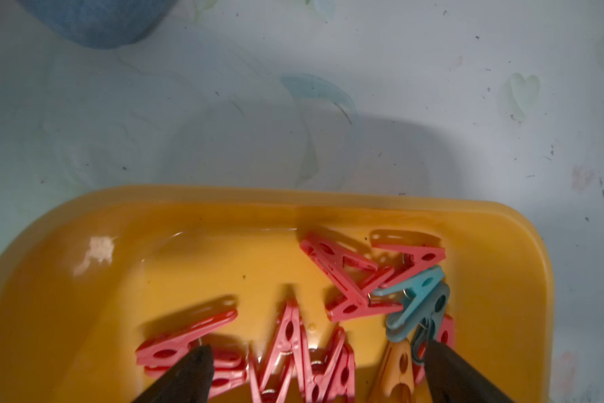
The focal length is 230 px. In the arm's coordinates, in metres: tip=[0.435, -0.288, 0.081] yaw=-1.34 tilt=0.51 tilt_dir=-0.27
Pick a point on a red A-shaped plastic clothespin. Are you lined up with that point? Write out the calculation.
Red A-shaped plastic clothespin: pixel (331, 256)
Where the gripper would land: (295, 293)
Gap right in the image ≈ 0.022 m
Gap up in the image ≈ 0.025 m
Image right, in the arm's axes = (cos(yaw), sin(yaw)) = (cos(-1.34), sin(-1.34)) = (0.229, -0.973)
Image up, in the arm's axes = (-sin(yaw), cos(yaw)) = (0.973, 0.229)
Move = gap right · image right + gap up · image up = 0.022 · (0.229, -0.973) + 0.025 · (0.973, 0.229) = (0.029, -0.016) m
New position = tip + move = (0.435, -0.288) + (0.029, -0.016) = (0.464, -0.304) m
Length of the move = √(0.029² + (-0.016)²) = 0.033 m
Lined up (within 0.02 m)? 0.033 ≥ 0.02, so no
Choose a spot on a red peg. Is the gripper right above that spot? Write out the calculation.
Red peg: pixel (159, 352)
Where the gripper would land: (295, 293)
Gap right in the image ≈ -0.082 m
Gap up in the image ≈ -0.024 m
Image right, in the arm's axes = (cos(yaw), sin(yaw)) = (cos(-1.34), sin(-1.34)) = (0.229, -0.973)
Image up, in the arm's axes = (-sin(yaw), cos(yaw)) = (0.973, 0.229)
Move = gap right · image right + gap up · image up = -0.082 · (0.229, -0.973) + (-0.024) · (0.973, 0.229) = (-0.042, 0.074) m
New position = tip + move = (0.435, -0.288) + (-0.042, 0.074) = (0.393, -0.214) m
Length of the move = √((-0.042)² + 0.074²) = 0.085 m
Lined up (within 0.02 m)? 0.085 ≥ 0.02, so no
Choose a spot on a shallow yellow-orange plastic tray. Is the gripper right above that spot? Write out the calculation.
Shallow yellow-orange plastic tray: pixel (207, 253)
Where the gripper would land: (295, 293)
Gap right in the image ≈ -0.055 m
Gap up in the image ≈ 0.028 m
Image right, in the arm's axes = (cos(yaw), sin(yaw)) = (cos(-1.34), sin(-1.34)) = (0.229, -0.973)
Image up, in the arm's axes = (-sin(yaw), cos(yaw)) = (0.973, 0.229)
Move = gap right · image right + gap up · image up = -0.055 · (0.229, -0.973) + 0.028 · (0.973, 0.229) = (0.015, 0.060) m
New position = tip + move = (0.435, -0.288) + (0.015, 0.060) = (0.450, -0.228) m
Length of the move = √(0.015² + 0.060²) = 0.062 m
Lined up (within 0.02 m)? 0.062 ≥ 0.02, so no
